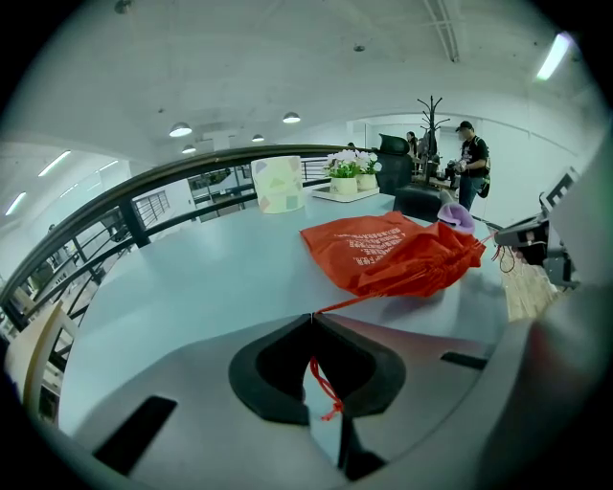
How far would I have to move to get from pixel (277, 230) to pixel (191, 334) in a straight line? I need it in centimeters. Tell me briefly.
Close to 28.9 cm.
How far would I have to move to get from pixel (176, 189) to pixel (199, 270) in a straight line? I need it in centimeters. Tell me briefly.
Close to 573.2 cm.
How far would I have to move to get from pixel (417, 128) to pixel (189, 166) in a straight line? I need it in centimeters. Tell me briefly.
Close to 507.1 cm.
